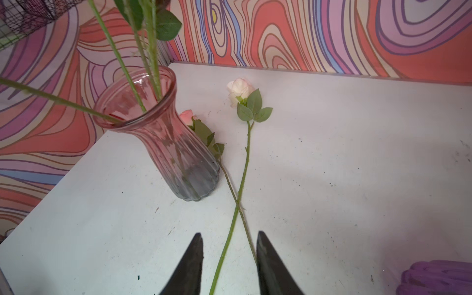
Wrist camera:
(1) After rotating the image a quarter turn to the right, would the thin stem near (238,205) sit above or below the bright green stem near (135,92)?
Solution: below
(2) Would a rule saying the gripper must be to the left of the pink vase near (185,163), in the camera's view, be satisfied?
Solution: no
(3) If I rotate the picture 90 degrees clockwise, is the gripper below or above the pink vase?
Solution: below
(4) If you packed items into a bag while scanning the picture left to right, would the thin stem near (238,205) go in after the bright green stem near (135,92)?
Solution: yes
